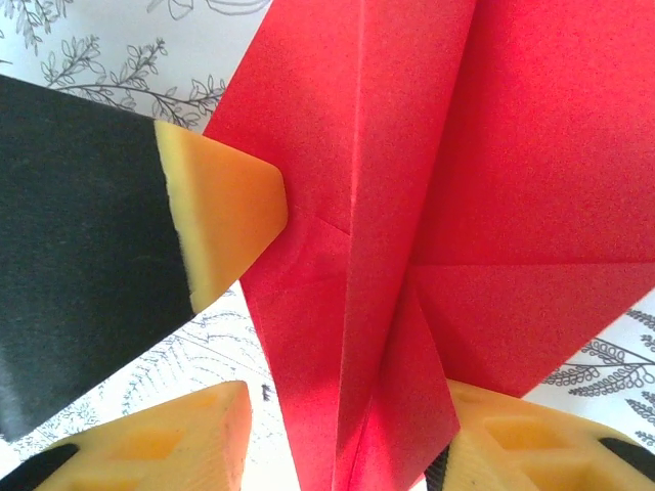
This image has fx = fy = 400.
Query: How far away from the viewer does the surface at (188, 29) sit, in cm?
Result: The surface at (188, 29) sits 11.6 cm from the camera.
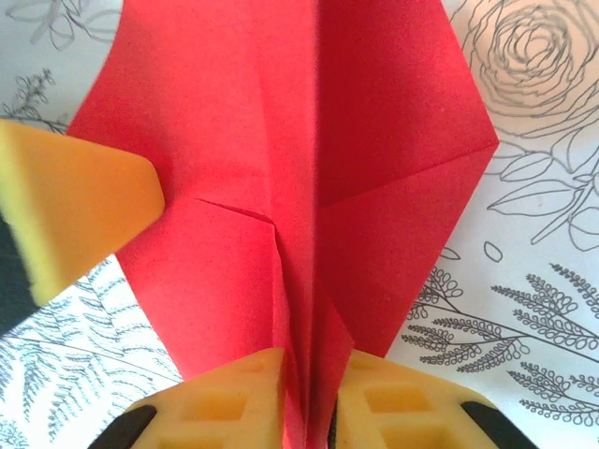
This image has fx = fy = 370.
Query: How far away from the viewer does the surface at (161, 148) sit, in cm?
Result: The surface at (161, 148) sits 9.7 cm from the camera.
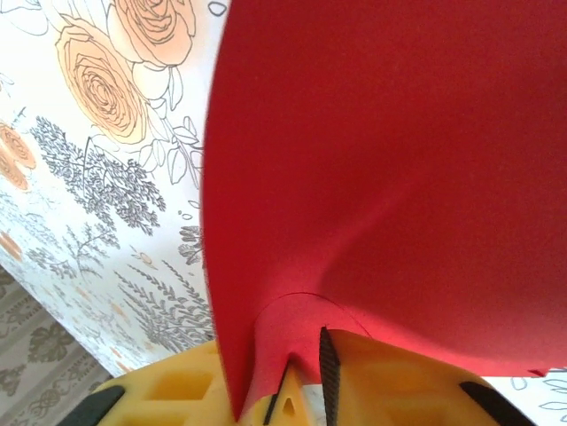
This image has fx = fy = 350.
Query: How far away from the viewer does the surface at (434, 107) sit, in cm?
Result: The surface at (434, 107) sits 6.1 cm from the camera.
